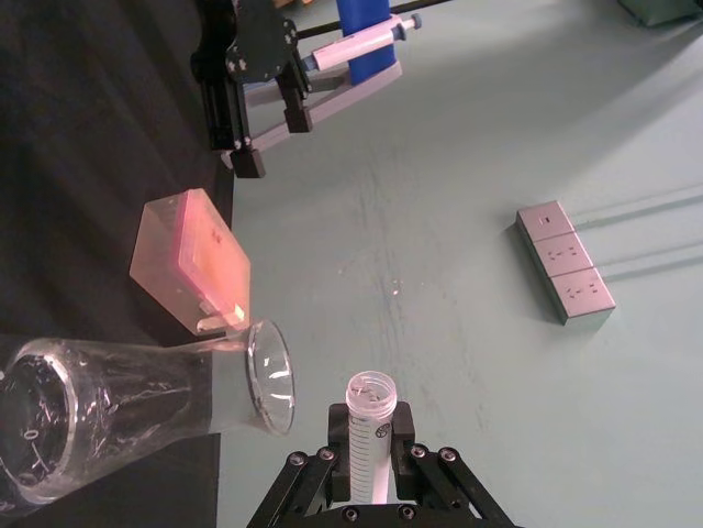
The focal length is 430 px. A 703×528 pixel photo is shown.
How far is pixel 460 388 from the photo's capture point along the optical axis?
0.76 metres

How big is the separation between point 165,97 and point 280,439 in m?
0.59

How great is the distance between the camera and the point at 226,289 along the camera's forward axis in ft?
1.28

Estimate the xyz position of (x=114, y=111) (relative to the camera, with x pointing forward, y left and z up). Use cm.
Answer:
(36.5, 20.0, 13.0)

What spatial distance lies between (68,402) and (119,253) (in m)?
0.20

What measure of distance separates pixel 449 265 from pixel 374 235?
185 mm

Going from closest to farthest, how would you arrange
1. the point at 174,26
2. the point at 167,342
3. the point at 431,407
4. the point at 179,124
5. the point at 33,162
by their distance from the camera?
the point at 33,162 → the point at 167,342 → the point at 179,124 → the point at 174,26 → the point at 431,407

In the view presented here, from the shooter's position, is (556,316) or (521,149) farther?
(521,149)

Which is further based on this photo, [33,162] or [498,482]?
[498,482]

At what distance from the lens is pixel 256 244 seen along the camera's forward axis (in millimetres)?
1036

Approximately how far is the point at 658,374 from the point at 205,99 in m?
0.81

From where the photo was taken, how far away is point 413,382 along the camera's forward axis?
0.79 meters

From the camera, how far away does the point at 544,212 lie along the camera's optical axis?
35.17 inches

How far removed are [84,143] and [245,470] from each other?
63.2cm

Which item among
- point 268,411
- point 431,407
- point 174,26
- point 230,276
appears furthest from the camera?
point 431,407

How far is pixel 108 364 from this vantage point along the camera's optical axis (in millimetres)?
162

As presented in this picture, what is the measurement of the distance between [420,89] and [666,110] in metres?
0.61

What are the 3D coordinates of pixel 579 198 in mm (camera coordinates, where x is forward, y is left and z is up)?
(936, -499, 145)

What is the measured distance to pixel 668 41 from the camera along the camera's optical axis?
1147 millimetres

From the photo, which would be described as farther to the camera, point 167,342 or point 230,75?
point 167,342

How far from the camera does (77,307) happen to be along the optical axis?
10.96 inches

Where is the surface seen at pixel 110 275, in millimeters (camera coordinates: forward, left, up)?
(317, 177, -8)

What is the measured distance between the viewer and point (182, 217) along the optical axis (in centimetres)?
36.1
